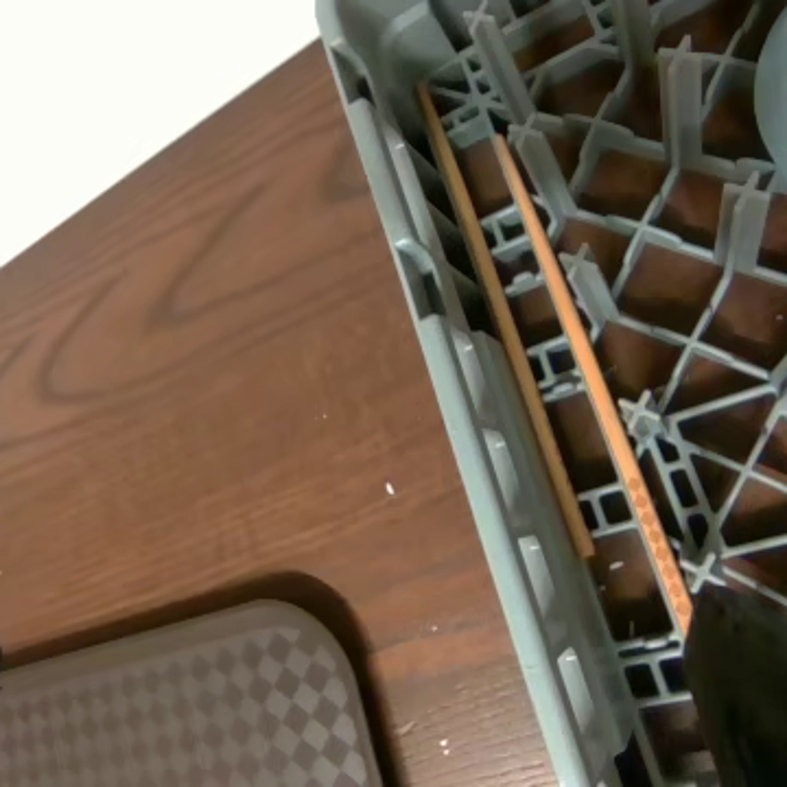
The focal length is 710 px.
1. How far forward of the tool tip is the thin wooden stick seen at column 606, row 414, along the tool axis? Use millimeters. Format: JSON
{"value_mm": 191}
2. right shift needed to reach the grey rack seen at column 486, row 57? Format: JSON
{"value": true}
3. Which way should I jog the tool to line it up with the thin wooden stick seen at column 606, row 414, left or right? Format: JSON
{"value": "right"}
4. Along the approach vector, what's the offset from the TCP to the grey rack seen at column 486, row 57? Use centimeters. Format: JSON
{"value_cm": 25}
